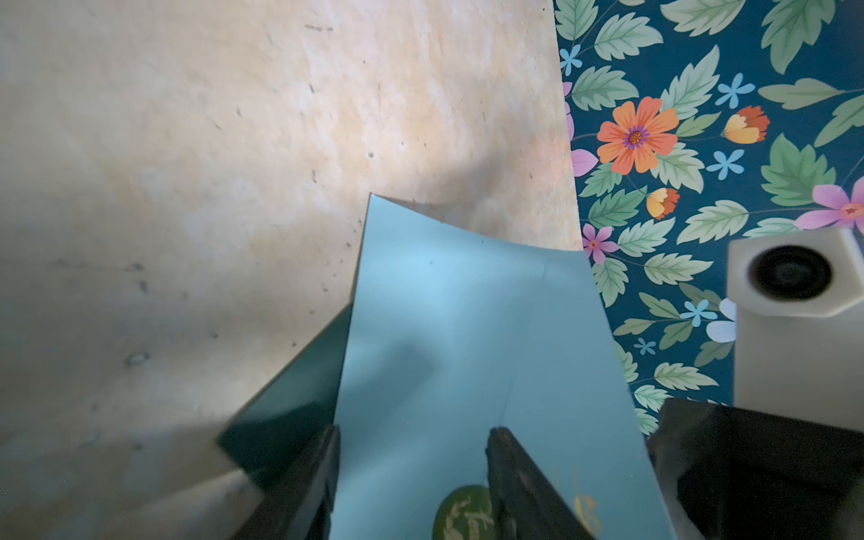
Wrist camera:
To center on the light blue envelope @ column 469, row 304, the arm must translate right.
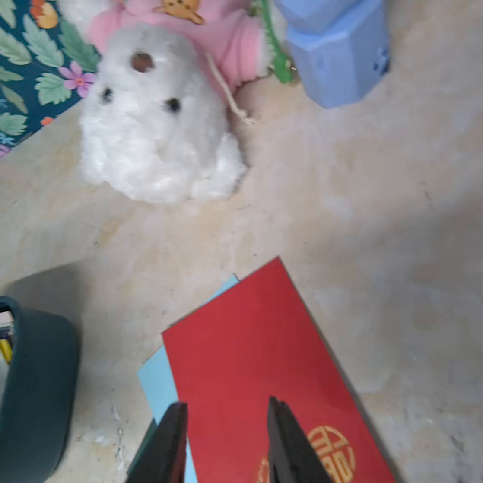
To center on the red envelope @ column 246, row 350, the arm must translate right.
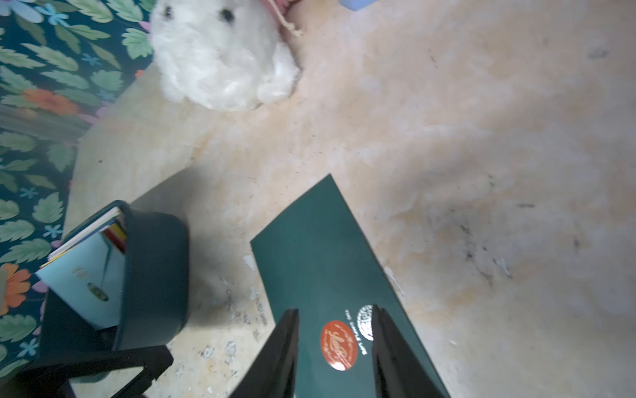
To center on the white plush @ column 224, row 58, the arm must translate left.
